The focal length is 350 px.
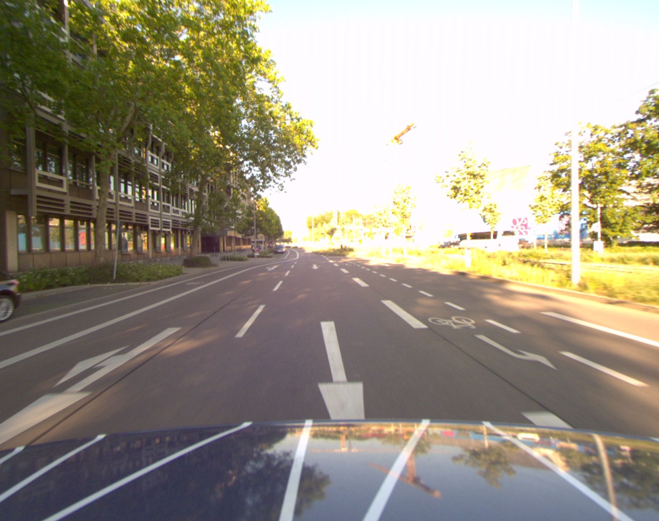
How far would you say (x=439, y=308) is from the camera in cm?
848

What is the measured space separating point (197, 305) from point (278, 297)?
247 centimetres

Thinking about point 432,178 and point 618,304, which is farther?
point 432,178

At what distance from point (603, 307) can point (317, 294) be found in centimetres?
703

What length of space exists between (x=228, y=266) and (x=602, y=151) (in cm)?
4207

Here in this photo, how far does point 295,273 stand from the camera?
62.7 feet

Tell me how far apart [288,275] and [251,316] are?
10388mm

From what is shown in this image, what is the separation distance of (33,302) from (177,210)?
1147 inches

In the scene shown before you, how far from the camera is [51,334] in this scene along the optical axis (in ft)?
22.7

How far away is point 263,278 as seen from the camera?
16942mm

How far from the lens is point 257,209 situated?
47865 mm

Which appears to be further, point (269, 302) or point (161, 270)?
point (161, 270)

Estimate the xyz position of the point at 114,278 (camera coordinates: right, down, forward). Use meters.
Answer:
(-9.67, 0.80, 14.89)

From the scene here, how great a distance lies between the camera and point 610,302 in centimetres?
797

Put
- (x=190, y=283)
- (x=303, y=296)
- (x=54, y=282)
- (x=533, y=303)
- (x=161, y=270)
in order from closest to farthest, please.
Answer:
1. (x=533, y=303)
2. (x=303, y=296)
3. (x=54, y=282)
4. (x=190, y=283)
5. (x=161, y=270)

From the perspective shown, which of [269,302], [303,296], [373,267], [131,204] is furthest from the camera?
[131,204]

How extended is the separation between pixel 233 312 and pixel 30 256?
15573mm

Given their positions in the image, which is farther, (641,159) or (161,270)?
(641,159)

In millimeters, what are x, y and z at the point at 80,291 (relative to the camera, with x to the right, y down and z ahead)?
(-9916, 1202, 13132)

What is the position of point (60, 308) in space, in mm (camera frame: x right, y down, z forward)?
(-8024, 1432, 9841)

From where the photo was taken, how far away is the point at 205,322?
763cm

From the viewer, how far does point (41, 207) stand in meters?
16.3

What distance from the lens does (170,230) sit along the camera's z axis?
3261 cm
